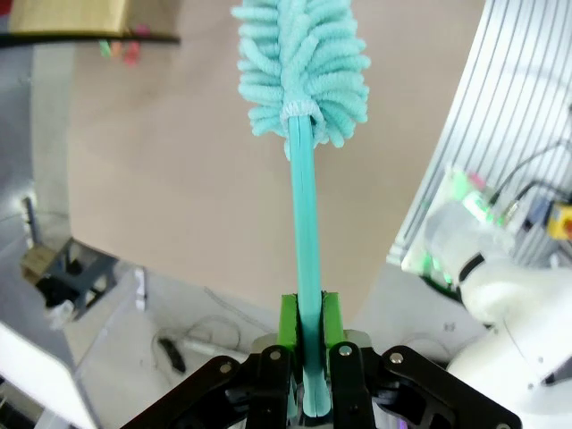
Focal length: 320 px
1. Roughly how far is pixel (x=468, y=257) from pixel (x=149, y=395) in the actual scene?
A. 2.84 metres B. 5.10 metres C. 1.58 metres
A.
2. distance camera pixel (x=468, y=257)
A. 0.48 metres B. 0.90 metres C. 1.68 metres
A.
3. Is pixel (x=93, y=404) located more distant from the camera compared to pixel (x=480, y=57)?
A. Yes B. No
A.
